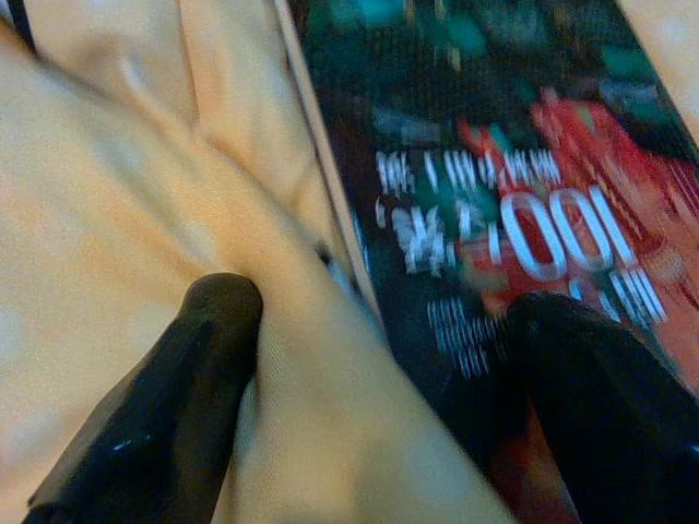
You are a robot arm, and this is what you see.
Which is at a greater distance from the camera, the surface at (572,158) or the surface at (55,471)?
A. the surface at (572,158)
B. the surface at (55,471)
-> A
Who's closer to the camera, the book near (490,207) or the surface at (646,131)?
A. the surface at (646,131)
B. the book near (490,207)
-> B
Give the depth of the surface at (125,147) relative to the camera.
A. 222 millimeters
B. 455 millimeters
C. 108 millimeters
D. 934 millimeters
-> C
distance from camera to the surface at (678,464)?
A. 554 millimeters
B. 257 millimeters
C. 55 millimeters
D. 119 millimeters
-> C
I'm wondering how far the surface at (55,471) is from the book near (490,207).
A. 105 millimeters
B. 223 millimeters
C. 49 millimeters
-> A
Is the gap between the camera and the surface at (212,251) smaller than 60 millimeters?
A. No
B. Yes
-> A
